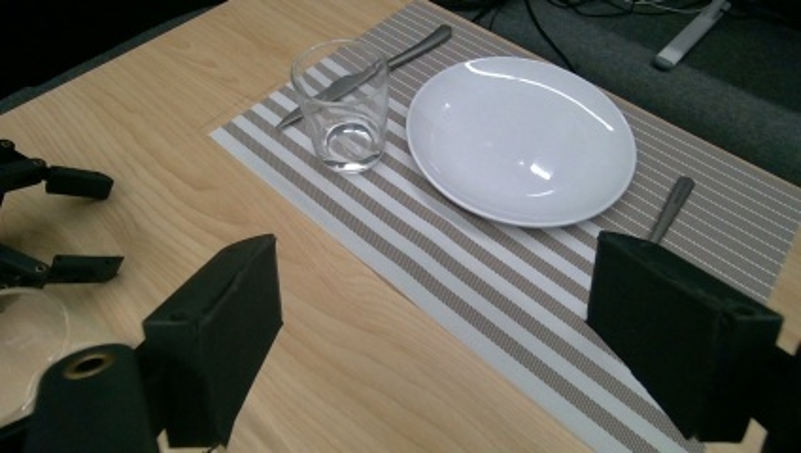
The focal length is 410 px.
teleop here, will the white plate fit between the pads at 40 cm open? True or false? True.
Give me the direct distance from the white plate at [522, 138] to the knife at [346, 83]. 16.5 cm.
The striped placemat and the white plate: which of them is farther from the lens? The white plate.
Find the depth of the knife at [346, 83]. 34.5 cm.
